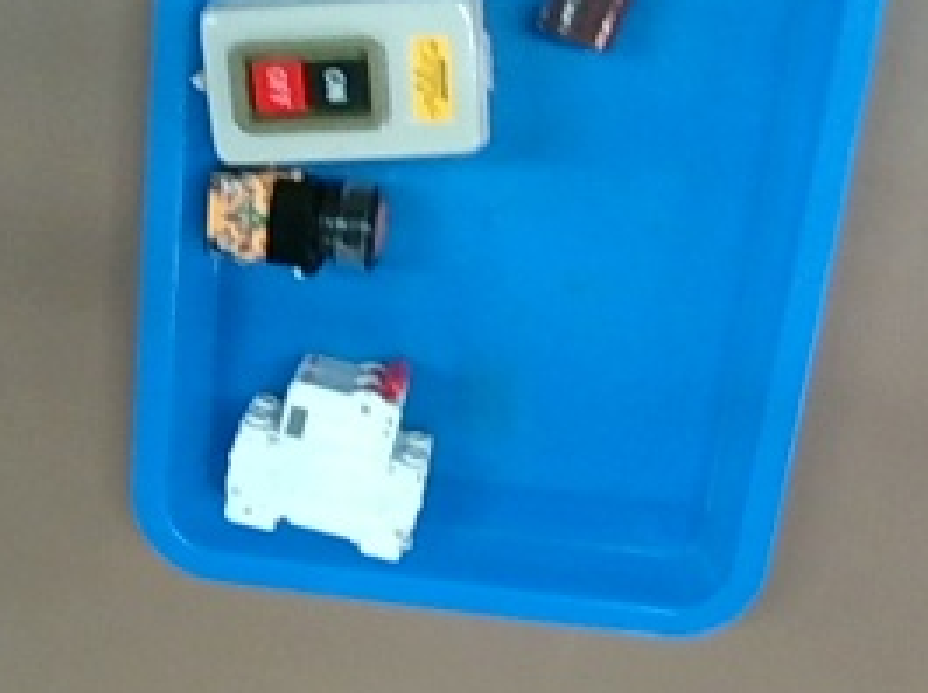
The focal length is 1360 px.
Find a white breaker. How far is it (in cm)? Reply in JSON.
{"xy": [327, 463], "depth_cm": 54.1}
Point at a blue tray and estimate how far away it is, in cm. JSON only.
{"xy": [744, 145], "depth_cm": 53.1}
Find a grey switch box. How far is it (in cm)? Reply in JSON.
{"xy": [348, 78], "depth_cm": 47.7}
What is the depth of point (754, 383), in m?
0.55
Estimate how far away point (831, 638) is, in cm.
59.7
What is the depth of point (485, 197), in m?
0.54
